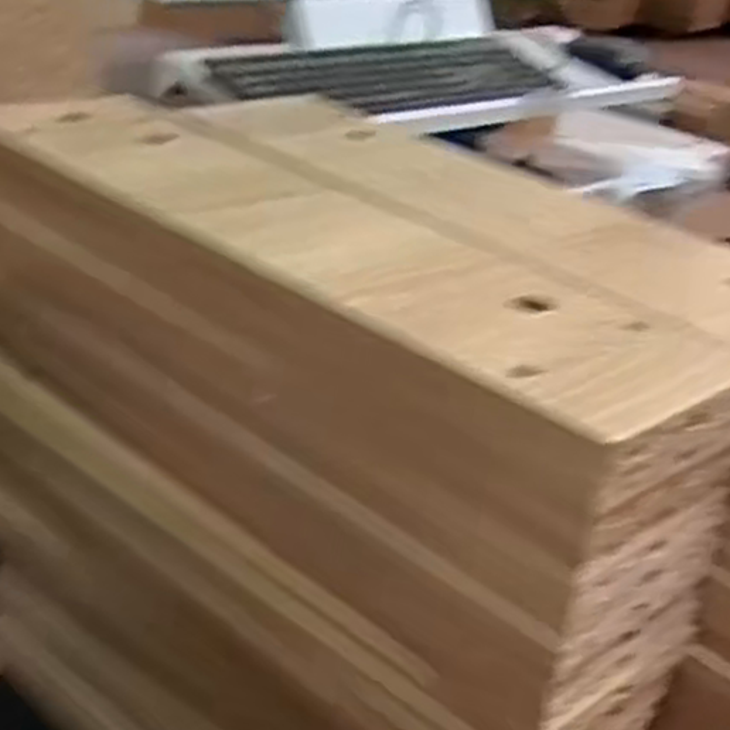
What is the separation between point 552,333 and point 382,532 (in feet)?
0.301

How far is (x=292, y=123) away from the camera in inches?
22.15

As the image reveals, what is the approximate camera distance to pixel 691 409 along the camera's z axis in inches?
12.34

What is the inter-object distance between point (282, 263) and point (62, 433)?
0.203 metres

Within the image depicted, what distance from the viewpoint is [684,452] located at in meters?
0.321

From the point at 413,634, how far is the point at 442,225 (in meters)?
0.163

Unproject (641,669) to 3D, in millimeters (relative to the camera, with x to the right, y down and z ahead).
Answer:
(99, 109, 375)

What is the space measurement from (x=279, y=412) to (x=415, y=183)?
14.1 cm

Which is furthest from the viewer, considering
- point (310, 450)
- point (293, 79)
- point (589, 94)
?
point (589, 94)

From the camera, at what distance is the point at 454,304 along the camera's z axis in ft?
1.181

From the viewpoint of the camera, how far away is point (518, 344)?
0.336 meters

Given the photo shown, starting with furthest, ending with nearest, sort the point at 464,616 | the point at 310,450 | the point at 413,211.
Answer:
the point at 413,211 > the point at 310,450 > the point at 464,616

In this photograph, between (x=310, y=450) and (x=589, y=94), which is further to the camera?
(x=589, y=94)

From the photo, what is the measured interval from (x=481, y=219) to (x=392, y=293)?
102mm

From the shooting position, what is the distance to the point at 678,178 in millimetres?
1436

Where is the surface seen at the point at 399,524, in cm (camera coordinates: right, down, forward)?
(1.2, 5.5, 36.4)

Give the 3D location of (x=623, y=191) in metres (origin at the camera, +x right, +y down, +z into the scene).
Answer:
(0.333, -0.222, 1.396)

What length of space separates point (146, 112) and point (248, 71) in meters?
0.529

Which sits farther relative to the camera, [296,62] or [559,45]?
[559,45]

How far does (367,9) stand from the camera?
48.75 inches

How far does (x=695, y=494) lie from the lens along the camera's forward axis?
1.134 ft

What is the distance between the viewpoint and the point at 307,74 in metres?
1.075

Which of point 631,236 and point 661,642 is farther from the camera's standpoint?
point 631,236
